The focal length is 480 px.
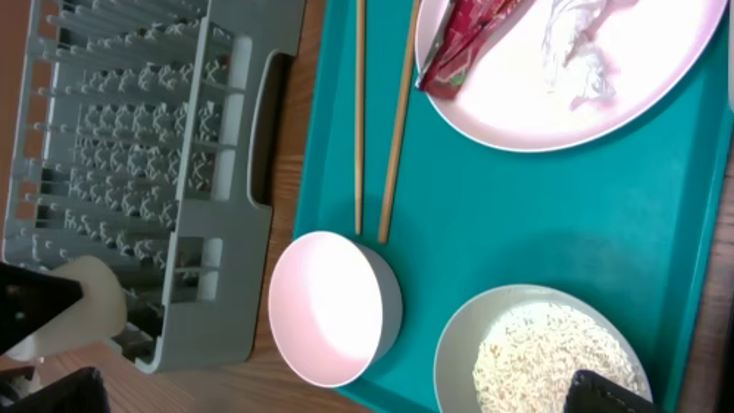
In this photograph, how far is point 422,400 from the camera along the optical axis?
0.361m

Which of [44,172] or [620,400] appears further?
[44,172]

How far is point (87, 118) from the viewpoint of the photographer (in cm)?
68.4

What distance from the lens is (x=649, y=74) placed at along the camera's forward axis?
0.283 metres

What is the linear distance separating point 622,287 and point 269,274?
0.313 meters

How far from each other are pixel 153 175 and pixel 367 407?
37.7 cm

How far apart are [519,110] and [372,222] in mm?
143

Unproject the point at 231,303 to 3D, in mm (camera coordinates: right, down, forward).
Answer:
(-133, 95, 457)

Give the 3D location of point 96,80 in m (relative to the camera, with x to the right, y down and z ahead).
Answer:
(-0.400, -0.187, 0.679)

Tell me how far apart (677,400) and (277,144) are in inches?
14.95

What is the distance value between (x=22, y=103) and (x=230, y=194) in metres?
0.492

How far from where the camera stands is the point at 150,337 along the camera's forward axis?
0.465 metres

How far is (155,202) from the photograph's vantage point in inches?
22.55

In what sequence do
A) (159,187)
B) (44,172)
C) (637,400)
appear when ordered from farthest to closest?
(44,172)
(159,187)
(637,400)

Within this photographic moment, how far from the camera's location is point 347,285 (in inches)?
15.33

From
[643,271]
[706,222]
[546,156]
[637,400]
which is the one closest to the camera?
[637,400]

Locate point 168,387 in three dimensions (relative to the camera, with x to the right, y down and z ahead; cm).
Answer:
(-24.8, 22.6, 57.1)

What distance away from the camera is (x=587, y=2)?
0.307 m

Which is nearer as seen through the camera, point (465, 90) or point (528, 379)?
point (528, 379)

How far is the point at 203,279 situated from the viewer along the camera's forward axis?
431 mm

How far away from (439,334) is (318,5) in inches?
12.86

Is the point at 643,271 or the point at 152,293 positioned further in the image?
the point at 152,293

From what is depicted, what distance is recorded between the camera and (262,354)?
18.67 inches
